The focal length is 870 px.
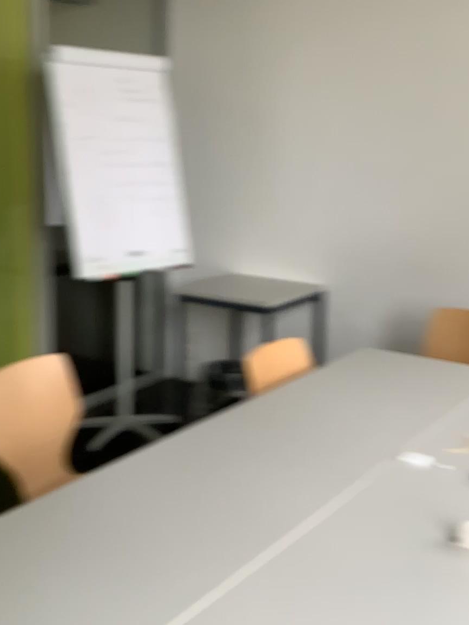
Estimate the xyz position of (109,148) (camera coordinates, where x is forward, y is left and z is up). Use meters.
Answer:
(4.04, 0.59, 0.76)

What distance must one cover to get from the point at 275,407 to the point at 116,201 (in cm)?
168

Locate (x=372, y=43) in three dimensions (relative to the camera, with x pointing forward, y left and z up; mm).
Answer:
(4512, -725, 1415)

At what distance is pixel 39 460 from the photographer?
9.34 ft

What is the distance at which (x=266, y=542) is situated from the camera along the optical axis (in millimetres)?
1914

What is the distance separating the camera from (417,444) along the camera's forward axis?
2.51 m

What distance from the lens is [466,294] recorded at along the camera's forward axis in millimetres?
4455

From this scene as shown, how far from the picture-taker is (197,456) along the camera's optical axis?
2368 mm

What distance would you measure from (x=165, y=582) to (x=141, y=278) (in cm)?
262

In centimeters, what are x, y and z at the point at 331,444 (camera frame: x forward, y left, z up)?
(248, -27, -37)

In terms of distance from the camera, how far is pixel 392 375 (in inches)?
126

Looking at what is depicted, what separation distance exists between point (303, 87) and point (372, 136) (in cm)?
50

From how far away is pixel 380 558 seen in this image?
187cm

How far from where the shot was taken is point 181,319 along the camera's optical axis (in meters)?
4.59

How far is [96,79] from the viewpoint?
399 cm
